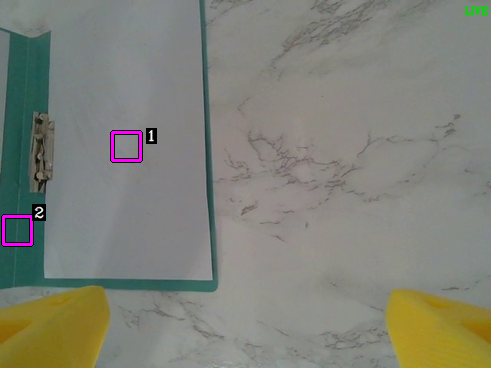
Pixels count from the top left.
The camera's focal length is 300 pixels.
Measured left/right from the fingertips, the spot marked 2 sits 261 mm left.
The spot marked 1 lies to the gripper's left.
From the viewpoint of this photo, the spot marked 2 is 338 mm away.
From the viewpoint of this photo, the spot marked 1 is 302 mm away.
